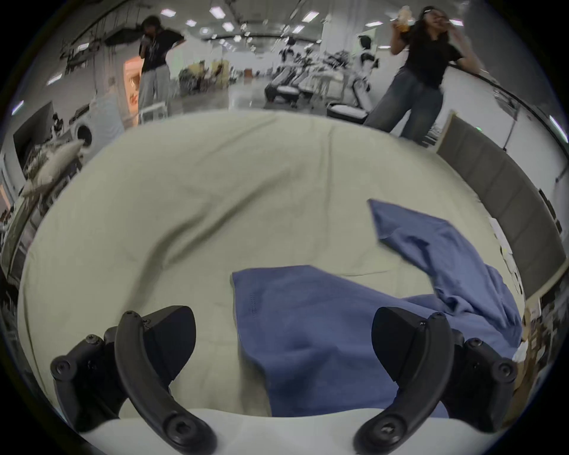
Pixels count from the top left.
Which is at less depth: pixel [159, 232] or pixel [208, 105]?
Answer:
Pixel [159, 232].
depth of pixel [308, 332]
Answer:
132 mm.
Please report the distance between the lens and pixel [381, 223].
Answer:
234 mm.
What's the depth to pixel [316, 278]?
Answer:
168 mm.
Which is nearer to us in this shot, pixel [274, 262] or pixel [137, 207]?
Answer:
Pixel [274, 262].
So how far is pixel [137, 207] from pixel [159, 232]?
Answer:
90 mm.
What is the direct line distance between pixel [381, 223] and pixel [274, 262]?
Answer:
176 mm.
